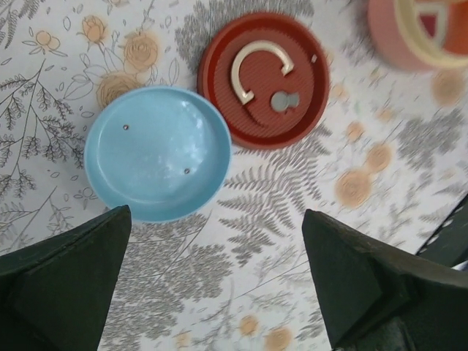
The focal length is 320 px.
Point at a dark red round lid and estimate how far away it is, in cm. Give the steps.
Position in the image: (264, 74)
Opposite edges: (227, 24), (306, 133)
Size in the image = sqrt((306 - 227)**2 + (133 - 24)**2) = 135 px
Physical size ~ 11.2 cm
Depth = focal length * physical size / size in the image = 320 * 11.2 / 135 = 26.5 cm
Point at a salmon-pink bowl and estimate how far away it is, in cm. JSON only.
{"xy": [462, 25], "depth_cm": 29.1}
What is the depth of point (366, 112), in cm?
30.8
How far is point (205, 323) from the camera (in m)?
0.306
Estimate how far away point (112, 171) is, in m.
0.253
